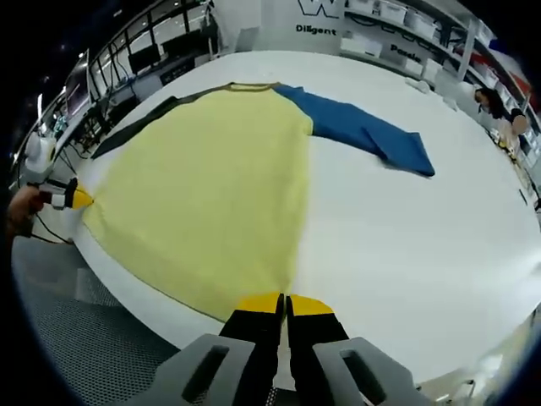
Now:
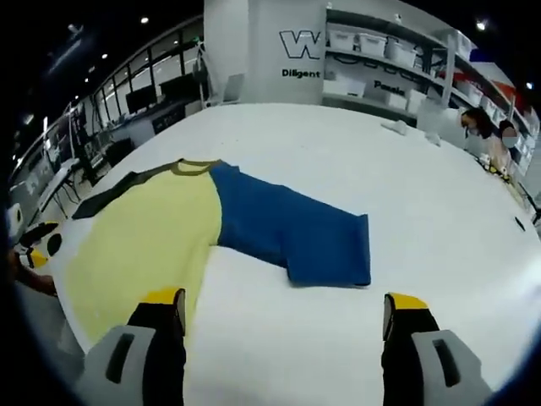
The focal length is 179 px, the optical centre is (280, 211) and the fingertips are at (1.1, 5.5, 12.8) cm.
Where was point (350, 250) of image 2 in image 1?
[415, 151]
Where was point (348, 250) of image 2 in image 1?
[414, 151]
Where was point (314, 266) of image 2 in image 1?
[397, 155]
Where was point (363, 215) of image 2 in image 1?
[415, 132]
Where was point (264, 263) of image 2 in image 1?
[358, 150]
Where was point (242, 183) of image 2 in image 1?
[311, 98]
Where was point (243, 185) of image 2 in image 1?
[314, 100]
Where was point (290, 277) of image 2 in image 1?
[385, 159]
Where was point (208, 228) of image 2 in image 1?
[300, 124]
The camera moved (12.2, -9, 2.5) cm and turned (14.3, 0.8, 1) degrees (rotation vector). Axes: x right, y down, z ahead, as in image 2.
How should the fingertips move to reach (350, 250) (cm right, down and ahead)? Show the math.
Match in image 1: (415, 151)
Lens distortion: too large to triangulate
Estimated depth ≈ 20.6 cm
Right of the camera ≈ 8.6 cm
Down from the camera ≈ 4.8 cm
Offset = (right, down, depth) - fingertips = (8.6, 4.8, 20.6) - (1.1, 5.5, 12.8) = (7.5, -0.7, 7.8) cm
If I closed now, would that point be between the fingertips? no
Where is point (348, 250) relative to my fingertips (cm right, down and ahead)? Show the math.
Match in image 1: (414, 151)
Lens distortion: too large to triangulate
Estimated depth ≈ 20.6 cm
Right of the camera ≈ 8.4 cm
Down from the camera ≈ 4.8 cm
Offset = (right, down, depth) - fingertips = (8.4, 4.8, 20.6) - (1.1, 5.5, 12.8) = (7.3, -0.7, 7.8) cm
If I closed now, would that point be between the fingertips? no
